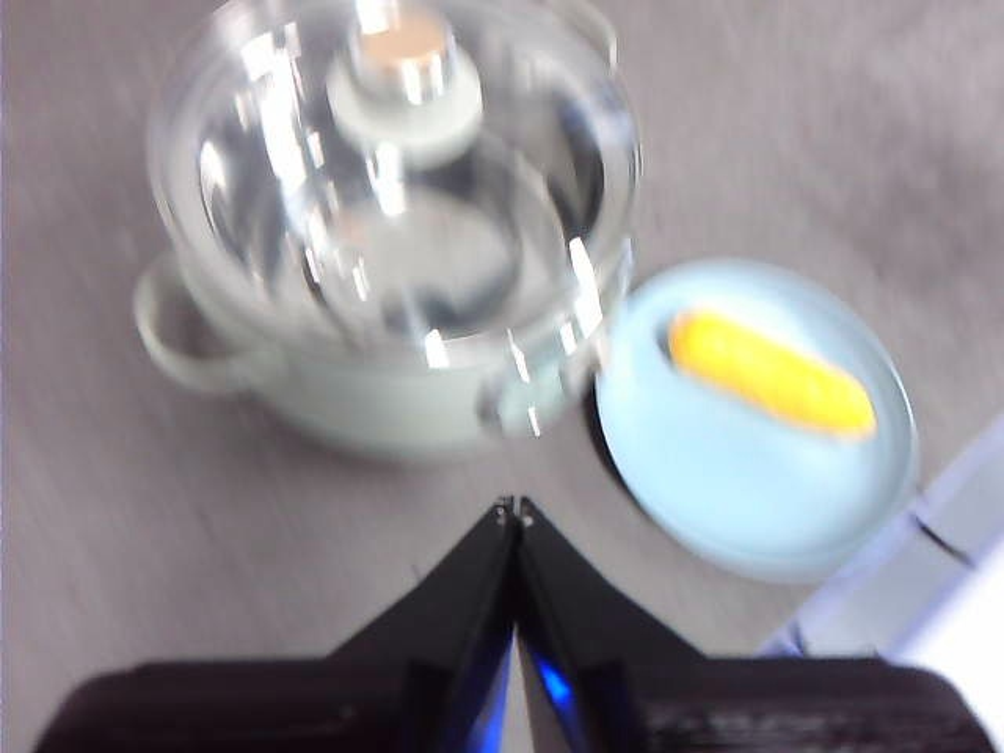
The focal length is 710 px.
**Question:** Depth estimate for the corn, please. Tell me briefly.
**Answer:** It's about 0.431 m away.

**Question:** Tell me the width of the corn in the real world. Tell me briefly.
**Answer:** It's about 0.039 m across.

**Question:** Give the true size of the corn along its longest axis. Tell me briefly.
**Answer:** 0.135 m, roughly.

